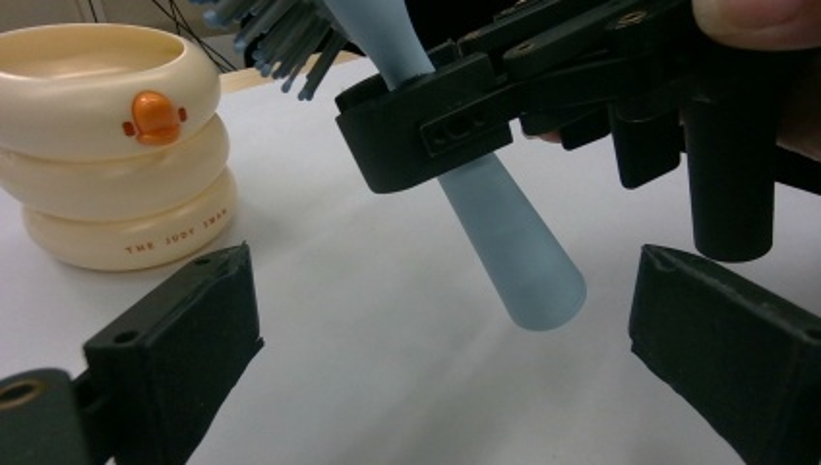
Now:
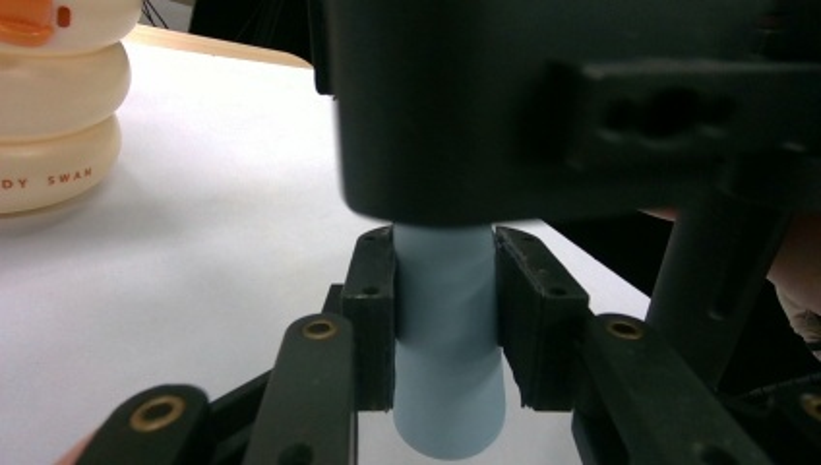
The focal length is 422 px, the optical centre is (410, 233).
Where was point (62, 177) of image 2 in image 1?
[211, 219]
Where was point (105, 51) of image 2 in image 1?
[209, 124]
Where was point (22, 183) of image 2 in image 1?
[191, 231]
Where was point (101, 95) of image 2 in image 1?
[216, 155]
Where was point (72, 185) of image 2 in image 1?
[218, 223]
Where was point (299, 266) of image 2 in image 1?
[390, 235]
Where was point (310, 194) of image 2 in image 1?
hidden
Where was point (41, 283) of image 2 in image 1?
hidden
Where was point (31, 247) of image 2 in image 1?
hidden
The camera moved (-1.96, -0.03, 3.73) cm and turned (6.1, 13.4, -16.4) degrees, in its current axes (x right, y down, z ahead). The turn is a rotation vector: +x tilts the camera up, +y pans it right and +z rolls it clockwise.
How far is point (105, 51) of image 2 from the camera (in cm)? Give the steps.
Same point in image 1: (209, 124)
Lens distortion: small
Without the rotation = (209, 124) rotated by (-6.1, -13.4, 16.4) degrees = (120, 86)
Parallax in y = 86 - 51 = 35 px
Pixels from centre = 86 - 233 = -147 px
Depth = (focal length · move down - pixels from centre · move ahead) / parallax = (422 · (-0.03) - (-147) · 3.73) / 35 = (-12.66 - (-548.31)) / 35 = 535.65 / 35 = 15.3 cm
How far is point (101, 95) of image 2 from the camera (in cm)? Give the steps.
Same point in image 1: (216, 155)
Lens distortion: small
Without the rotation = (216, 155) rotated by (-6.1, -13.4, 16.4) degrees = (116, 120)
Parallax in y = 120 - 95 = 25 px
Pixels from centre = 120 - 233 = -113 px
Depth = (focal length · move down - pixels from centre · move ahead) / parallax = (422 · (-0.03) - (-113) · 3.73) / 25 = (-12.66 - (-421.49)) / 25 = 408.83 / 25 = 16.4 cm
